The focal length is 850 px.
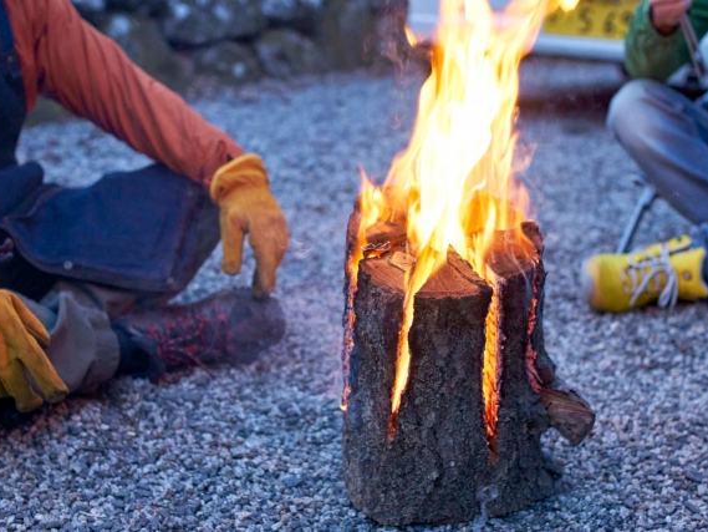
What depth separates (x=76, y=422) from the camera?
230 cm

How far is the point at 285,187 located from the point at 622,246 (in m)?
1.83

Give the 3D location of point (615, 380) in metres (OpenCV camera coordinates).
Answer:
(0.81, 0.35, 2.63)

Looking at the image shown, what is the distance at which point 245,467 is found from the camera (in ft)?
7.06

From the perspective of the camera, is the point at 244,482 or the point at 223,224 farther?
the point at 223,224

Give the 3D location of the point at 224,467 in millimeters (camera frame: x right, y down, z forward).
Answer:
(-325, 506, 2149)

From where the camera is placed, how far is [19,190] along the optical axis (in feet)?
8.28

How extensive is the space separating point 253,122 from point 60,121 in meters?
1.23

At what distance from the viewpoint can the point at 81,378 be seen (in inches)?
89.9

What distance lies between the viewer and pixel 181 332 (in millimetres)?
2604

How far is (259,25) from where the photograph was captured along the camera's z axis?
22.1 ft

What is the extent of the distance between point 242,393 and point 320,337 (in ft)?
1.51

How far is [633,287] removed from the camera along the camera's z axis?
3.00 m

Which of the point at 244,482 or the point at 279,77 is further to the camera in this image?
the point at 279,77

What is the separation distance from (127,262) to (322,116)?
136 inches

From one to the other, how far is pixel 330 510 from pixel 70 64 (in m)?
1.50

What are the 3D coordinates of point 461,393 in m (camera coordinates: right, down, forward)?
(0.23, 0.27, 1.81)

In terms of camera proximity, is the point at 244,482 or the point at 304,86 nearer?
the point at 244,482

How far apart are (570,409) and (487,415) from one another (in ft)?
0.63

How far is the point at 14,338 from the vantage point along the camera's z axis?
6.64 feet

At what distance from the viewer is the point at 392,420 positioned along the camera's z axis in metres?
1.84

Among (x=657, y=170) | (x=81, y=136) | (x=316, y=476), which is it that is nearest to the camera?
(x=316, y=476)

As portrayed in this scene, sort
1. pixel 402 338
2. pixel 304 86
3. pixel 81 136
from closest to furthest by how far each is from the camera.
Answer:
pixel 402 338, pixel 81 136, pixel 304 86
